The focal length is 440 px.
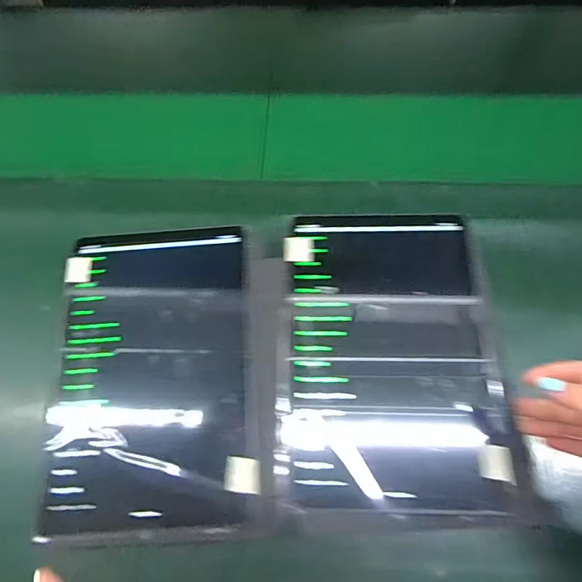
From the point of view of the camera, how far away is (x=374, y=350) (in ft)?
1.209

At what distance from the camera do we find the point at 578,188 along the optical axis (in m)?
0.663

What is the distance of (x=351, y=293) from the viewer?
1.275 ft

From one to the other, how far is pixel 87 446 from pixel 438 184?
1.346 ft

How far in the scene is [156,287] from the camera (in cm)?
39.3

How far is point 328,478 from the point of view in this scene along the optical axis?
330mm

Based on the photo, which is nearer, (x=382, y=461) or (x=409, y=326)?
(x=382, y=461)

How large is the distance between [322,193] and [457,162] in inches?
16.07

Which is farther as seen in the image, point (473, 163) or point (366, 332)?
point (473, 163)

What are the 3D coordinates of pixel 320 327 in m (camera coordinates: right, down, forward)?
(0.026, 0.032, 0.378)

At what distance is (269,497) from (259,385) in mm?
85

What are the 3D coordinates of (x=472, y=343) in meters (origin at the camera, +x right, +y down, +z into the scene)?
(0.150, 0.043, 0.363)

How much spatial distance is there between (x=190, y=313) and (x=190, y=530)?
17.1 cm

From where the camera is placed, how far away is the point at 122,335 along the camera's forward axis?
37.5cm

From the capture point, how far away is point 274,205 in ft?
1.521

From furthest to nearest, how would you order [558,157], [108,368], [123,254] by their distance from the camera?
[558,157] → [123,254] → [108,368]

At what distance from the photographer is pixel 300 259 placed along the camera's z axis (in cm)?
40.2

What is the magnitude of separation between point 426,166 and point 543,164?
18.3 centimetres

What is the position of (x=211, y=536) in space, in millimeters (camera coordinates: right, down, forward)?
(-60, 185, 328)

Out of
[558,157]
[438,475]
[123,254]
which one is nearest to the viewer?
[438,475]

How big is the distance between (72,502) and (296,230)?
28.9cm

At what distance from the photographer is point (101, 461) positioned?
13.29 inches
